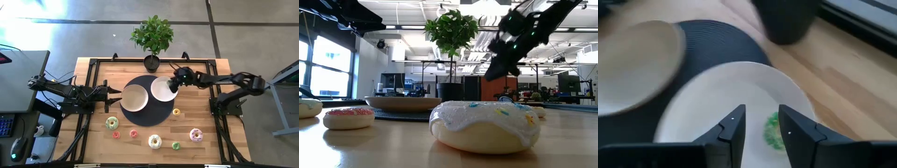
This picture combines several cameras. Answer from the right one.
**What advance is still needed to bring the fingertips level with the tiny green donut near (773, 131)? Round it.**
About 5 cm.

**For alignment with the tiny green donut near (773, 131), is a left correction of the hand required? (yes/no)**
No.

